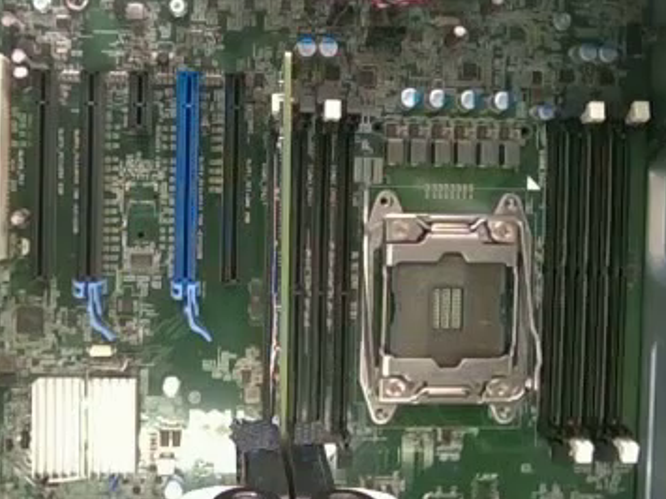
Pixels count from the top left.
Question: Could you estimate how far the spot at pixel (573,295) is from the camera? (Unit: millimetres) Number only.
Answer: 344

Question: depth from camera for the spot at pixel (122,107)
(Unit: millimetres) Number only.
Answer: 309

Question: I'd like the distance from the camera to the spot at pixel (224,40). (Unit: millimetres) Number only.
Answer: 315

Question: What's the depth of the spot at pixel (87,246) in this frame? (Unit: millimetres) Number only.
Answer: 307

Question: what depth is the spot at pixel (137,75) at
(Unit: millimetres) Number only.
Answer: 302

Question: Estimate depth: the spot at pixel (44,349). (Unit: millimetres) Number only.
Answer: 311

